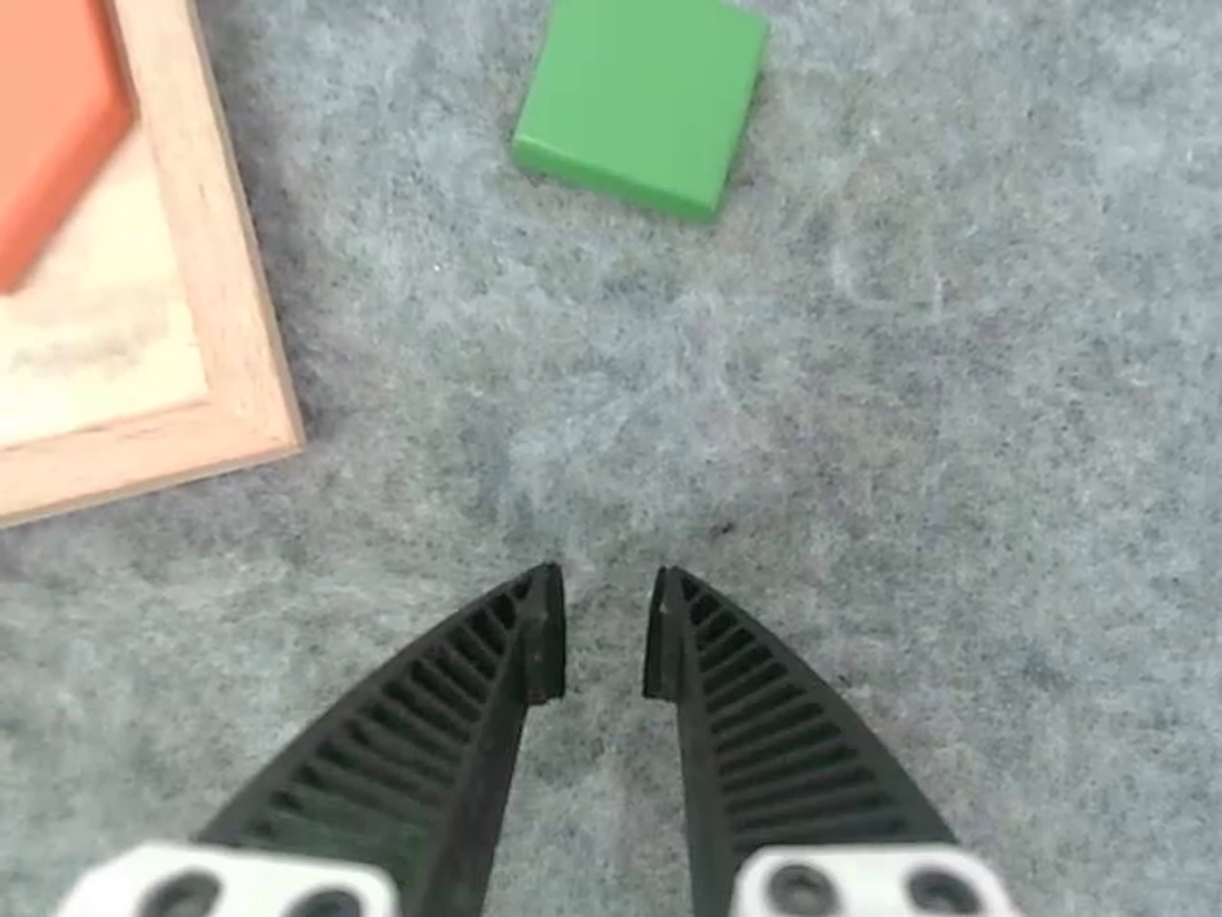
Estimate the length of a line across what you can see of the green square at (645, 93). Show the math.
True size ≈ 3.5 cm
Edge pixels: (539, 60), (743, 123)
Size in pixels = √((743 - 539)² + (123 - 60)²) = 214 px
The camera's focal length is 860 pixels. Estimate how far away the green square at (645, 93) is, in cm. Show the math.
Depth = focal length × true size / size in pixels = 860 × 3.5 / 214 = 14.1 cm
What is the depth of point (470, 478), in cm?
14.4
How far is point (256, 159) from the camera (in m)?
0.14
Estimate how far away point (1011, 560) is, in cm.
15.8
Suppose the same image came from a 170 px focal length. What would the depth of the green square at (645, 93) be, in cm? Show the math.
Depth = focal length × true size / size in pixels = 170 × 3.5 / 214 = 2.8 cm
